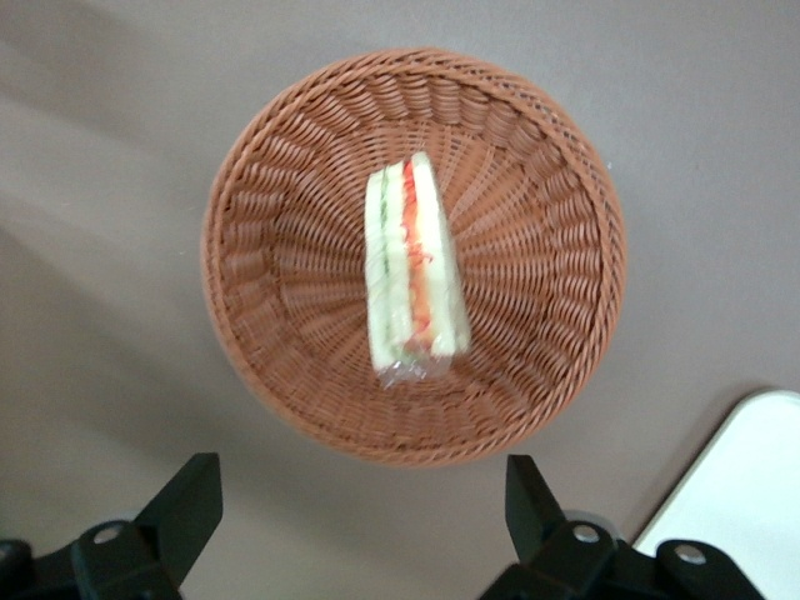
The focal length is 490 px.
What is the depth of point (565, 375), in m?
0.34
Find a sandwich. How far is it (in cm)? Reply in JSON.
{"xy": [413, 276], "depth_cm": 28.2}
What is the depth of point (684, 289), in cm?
37.3
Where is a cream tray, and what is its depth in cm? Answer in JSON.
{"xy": [750, 488], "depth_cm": 41.2}
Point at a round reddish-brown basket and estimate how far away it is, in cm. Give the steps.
Location: (276, 164)
Edge pixels: (203, 256), (625, 256)
Size in the image = 625 - 203 = 422 px
True size: about 28.9 cm
Distance = focal length * true size / size in the image = 490 * 28.9 / 422 = 33.6 cm
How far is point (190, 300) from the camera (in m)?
0.41
